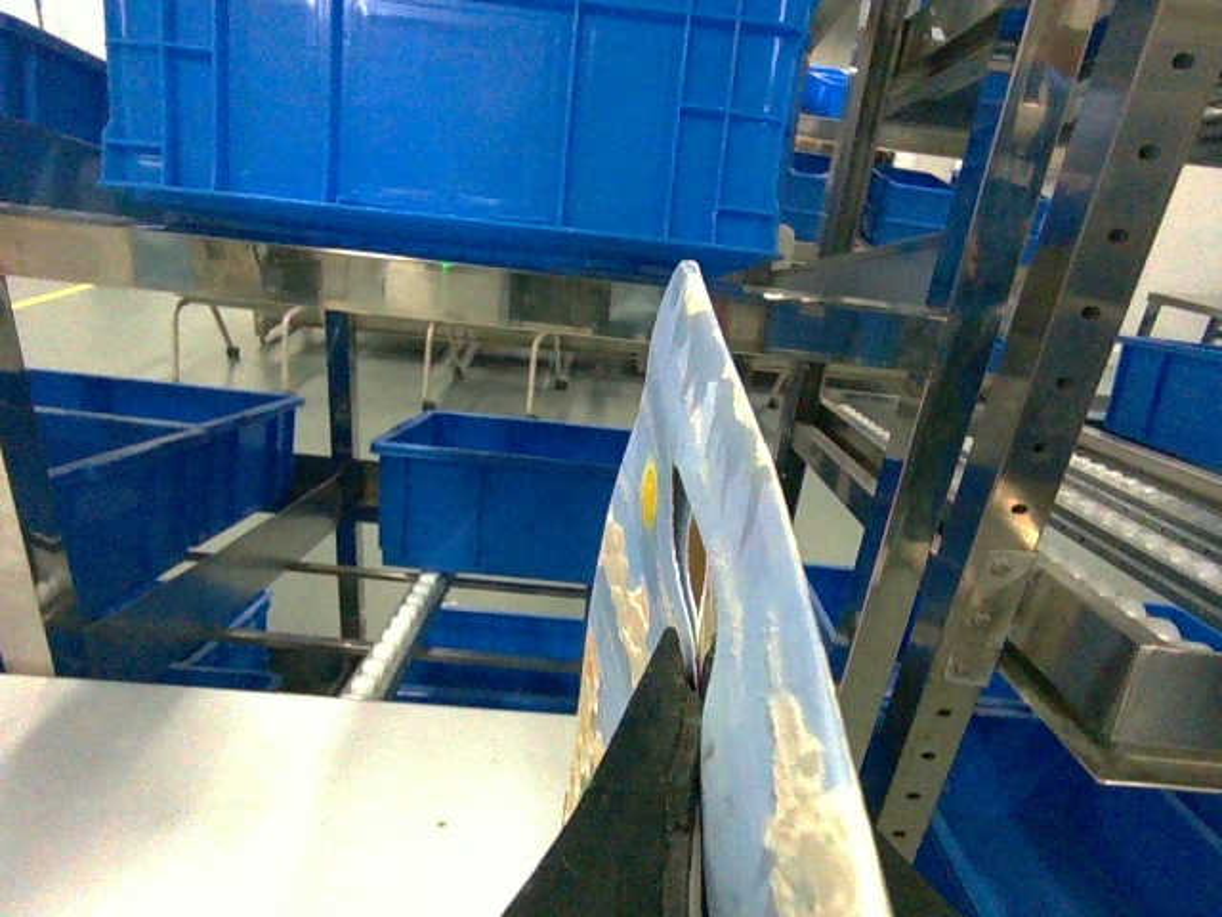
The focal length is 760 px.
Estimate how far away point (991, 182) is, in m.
0.451
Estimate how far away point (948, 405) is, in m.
0.506
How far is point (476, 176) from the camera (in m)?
0.446
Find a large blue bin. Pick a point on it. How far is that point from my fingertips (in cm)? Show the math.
Where the fingertips would meet: pixel (692, 644), depth ≈ 10.1 cm
Large blue bin: pixel (608, 134), depth ≈ 44.5 cm
Forward = object depth - fingertip depth = 44.5 - 10.1 = 34.4 cm
Right of the fingertips ≈ -1.9 cm
Down from the fingertips ≈ -22.0 cm
Distance = sqrt(forward^2 + right^2 + down^2) = sqrt(34.4^2 + (-1.9)^2 + (-22.0)^2) = 40.9 cm
